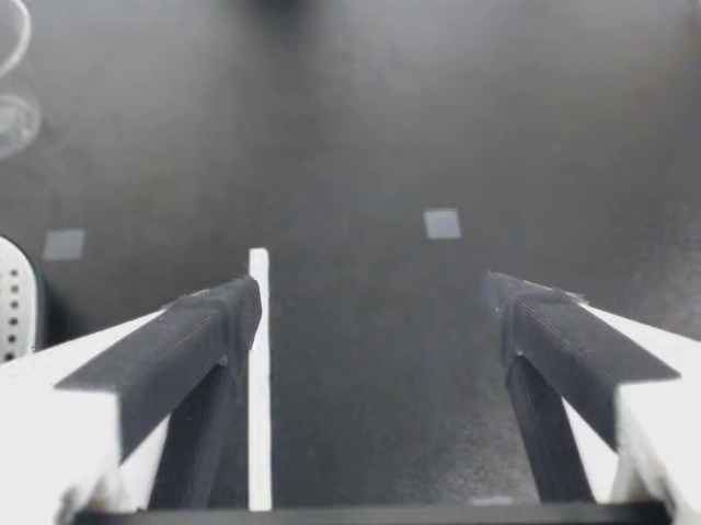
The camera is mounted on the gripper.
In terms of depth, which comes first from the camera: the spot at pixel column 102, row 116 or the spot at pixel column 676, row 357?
The spot at pixel column 676, row 357
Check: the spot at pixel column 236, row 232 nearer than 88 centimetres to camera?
Yes
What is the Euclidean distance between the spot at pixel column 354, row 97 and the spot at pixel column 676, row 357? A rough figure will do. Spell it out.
Thirty-eight centimetres
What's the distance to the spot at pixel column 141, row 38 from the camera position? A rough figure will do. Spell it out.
Forty-six centimetres
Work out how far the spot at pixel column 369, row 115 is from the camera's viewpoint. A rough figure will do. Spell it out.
Forty-three centimetres
